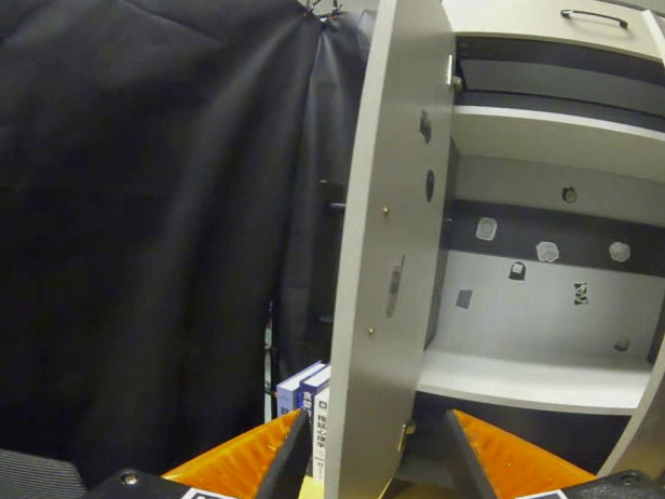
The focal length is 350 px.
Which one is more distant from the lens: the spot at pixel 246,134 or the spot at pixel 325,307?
The spot at pixel 325,307.
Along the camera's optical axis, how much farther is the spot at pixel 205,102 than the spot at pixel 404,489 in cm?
Roughly 12.2 cm.
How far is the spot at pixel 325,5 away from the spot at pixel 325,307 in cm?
Roughly 110.5 cm.
